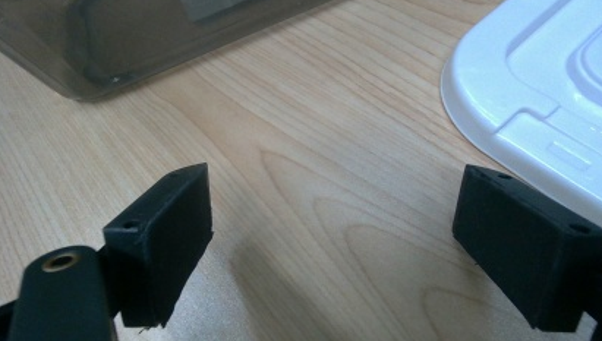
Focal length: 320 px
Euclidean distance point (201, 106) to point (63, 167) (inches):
2.6
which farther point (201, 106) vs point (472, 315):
point (201, 106)
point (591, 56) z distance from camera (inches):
4.5
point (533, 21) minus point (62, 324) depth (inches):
3.2
